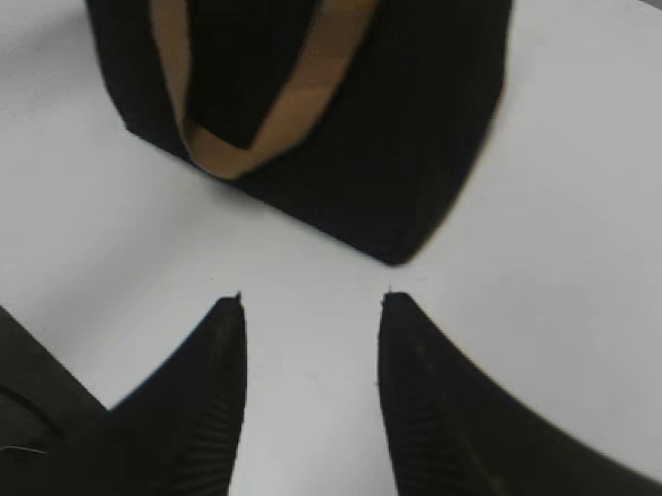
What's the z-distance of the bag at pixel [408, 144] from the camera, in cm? 30.5 centimeters
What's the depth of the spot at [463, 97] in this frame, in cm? 29.5 centimeters
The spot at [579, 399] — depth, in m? 0.361 meters
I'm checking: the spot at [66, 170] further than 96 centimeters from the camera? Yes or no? no
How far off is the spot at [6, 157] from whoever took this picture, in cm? 44.5 centimeters
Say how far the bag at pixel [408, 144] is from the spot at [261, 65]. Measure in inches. 3.7 inches
